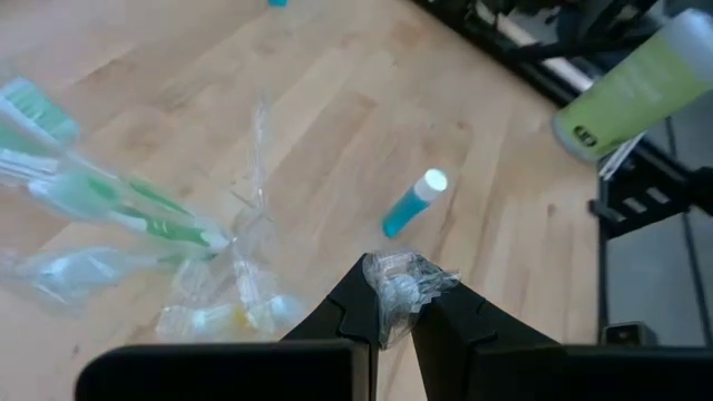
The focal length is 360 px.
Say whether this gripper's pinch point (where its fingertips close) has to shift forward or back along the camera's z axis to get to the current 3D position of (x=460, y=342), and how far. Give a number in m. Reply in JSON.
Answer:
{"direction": "back", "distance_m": 0.048}

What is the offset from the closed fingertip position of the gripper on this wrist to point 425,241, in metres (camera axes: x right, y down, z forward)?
(0.062, 0.022, 0.291)

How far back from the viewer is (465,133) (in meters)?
0.519

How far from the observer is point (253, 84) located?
40.8 centimetres

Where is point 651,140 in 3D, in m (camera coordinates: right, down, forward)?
(0.577, -0.125, 0.707)

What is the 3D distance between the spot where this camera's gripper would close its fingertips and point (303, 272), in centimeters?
23.2

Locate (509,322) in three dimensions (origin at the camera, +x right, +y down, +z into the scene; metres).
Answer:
(0.027, 0.021, 0.065)

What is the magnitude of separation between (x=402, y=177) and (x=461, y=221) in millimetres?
89

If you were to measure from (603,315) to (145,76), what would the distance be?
1.963ft

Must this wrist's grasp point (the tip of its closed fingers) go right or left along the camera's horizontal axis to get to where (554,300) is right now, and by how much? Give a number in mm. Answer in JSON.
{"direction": "right", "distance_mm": 226}

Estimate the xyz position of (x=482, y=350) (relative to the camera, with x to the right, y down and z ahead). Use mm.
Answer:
(19, 22, 55)

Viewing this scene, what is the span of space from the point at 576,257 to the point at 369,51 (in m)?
0.407

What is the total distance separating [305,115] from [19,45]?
265 mm

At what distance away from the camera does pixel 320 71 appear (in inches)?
18.14

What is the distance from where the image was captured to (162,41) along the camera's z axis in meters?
0.387

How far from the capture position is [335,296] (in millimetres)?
77

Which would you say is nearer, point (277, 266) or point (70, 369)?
point (70, 369)

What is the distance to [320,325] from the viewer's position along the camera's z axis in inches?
2.53

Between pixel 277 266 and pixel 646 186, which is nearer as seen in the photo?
pixel 277 266

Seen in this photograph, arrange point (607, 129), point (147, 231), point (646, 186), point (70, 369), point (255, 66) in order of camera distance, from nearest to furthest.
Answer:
point (70, 369)
point (147, 231)
point (255, 66)
point (607, 129)
point (646, 186)

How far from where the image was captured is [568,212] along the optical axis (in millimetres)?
528

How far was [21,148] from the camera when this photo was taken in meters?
0.286

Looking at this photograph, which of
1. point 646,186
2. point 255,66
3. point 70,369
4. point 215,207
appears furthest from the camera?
point 646,186

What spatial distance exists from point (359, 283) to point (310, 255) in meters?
0.263

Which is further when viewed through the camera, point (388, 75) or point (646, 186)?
point (646, 186)

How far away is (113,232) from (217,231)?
7.8 centimetres

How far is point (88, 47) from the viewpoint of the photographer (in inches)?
13.76
